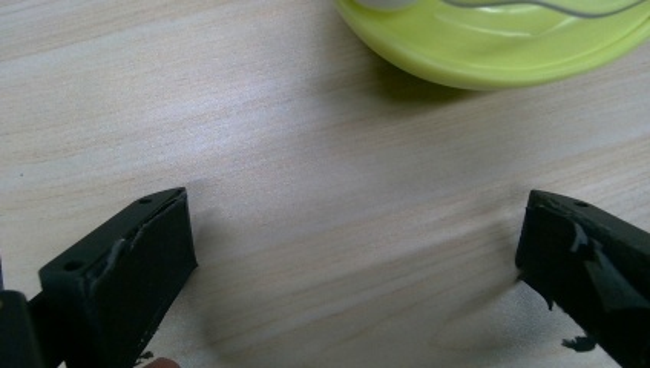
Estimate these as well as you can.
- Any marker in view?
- no
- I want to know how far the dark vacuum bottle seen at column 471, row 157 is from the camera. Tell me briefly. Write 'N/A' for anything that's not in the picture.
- N/A
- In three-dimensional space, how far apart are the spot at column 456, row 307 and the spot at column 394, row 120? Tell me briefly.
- The distance is about 5.7 centimetres.
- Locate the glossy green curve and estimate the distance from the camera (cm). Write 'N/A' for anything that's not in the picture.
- column 491, row 46, 6.5 centimetres
